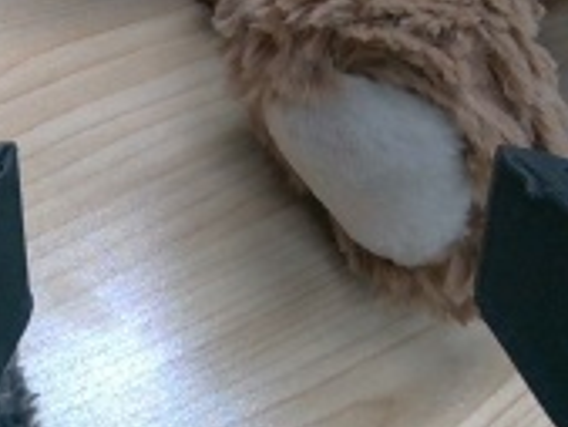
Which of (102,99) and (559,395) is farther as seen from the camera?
(102,99)

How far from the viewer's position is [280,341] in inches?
6.66

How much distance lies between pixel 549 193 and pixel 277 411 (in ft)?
0.285

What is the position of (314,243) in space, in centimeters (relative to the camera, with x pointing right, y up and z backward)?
(0.7, -0.8, -18.8)

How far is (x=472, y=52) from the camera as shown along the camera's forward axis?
13.8 centimetres

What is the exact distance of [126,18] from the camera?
8.54 inches

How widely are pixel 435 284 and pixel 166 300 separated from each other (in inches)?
2.35

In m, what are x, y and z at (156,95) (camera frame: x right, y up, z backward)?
(-0.036, 0.033, -0.202)

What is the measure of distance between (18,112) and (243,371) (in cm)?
8.9

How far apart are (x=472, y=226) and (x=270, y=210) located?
0.060 m

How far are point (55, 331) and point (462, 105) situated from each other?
0.313 feet

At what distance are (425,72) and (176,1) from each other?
0.384 feet

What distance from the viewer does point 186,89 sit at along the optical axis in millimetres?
207

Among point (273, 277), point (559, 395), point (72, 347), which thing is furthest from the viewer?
point (273, 277)

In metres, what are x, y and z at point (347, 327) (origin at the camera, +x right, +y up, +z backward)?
(0.015, -0.027, -0.176)

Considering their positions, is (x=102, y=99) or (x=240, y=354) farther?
(x=102, y=99)

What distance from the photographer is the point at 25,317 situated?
10.6cm

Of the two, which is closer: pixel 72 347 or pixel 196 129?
pixel 72 347

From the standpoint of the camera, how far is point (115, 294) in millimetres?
164

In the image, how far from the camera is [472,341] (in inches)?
7.21

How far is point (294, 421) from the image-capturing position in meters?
0.159

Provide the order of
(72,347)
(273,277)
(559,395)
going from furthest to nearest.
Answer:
(273,277), (72,347), (559,395)

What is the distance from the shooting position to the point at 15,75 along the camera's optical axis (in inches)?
7.56
